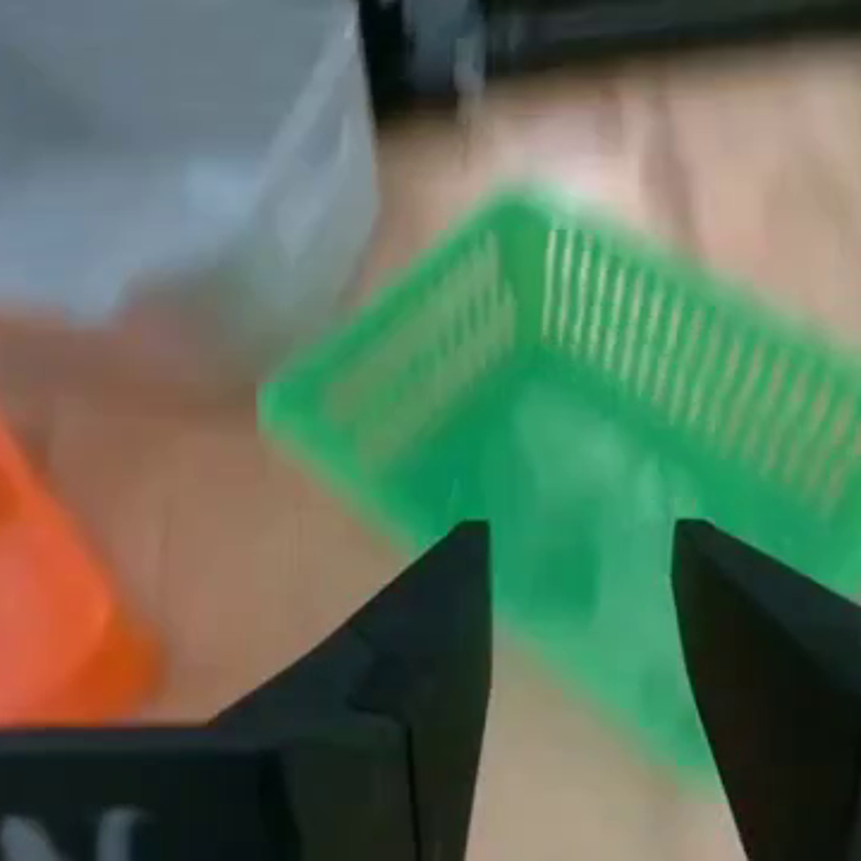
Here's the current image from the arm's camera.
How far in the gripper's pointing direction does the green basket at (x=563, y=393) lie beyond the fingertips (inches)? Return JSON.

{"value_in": 7}

